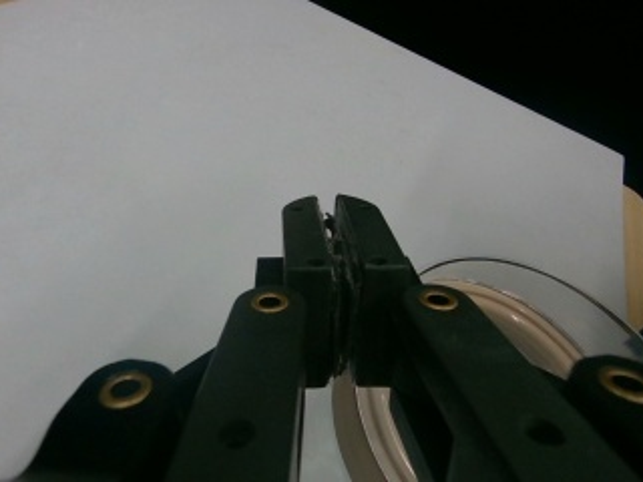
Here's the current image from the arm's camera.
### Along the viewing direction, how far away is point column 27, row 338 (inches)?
6.9 in.

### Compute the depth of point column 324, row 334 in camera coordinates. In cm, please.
8.5 cm.

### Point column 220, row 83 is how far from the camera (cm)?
34.2 cm.

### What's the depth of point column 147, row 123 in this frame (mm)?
285 mm.

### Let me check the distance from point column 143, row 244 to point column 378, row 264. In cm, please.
17.2 cm.

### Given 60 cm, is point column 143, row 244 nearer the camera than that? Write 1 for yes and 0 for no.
1

